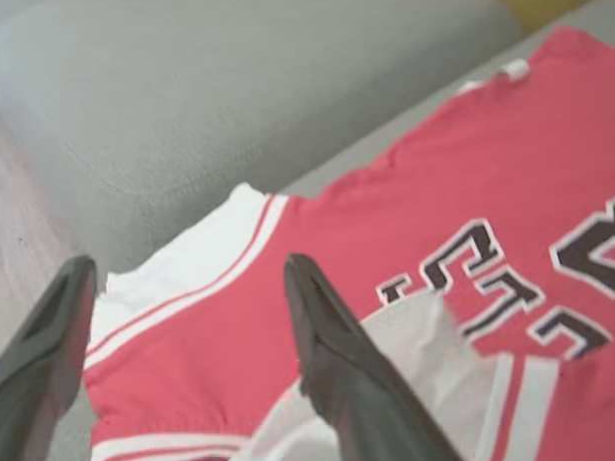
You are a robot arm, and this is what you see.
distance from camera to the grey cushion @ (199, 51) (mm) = 586
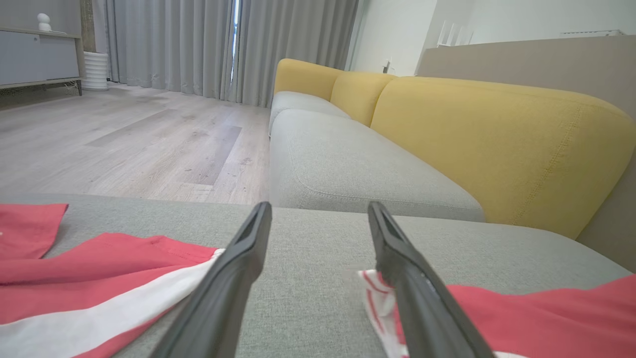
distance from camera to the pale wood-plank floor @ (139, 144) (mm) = 1367
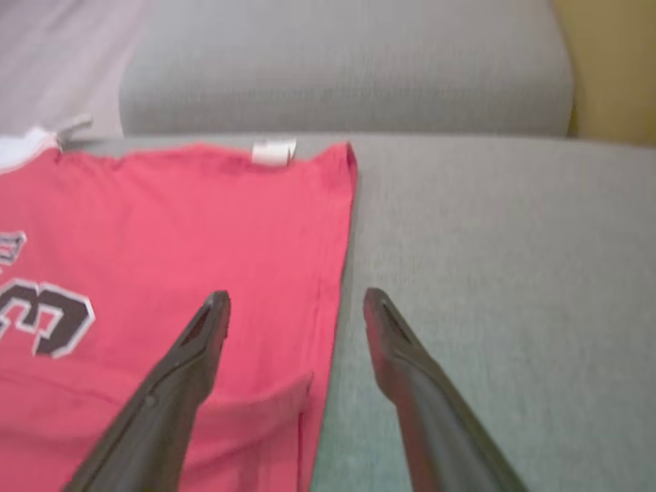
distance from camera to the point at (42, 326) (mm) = 173
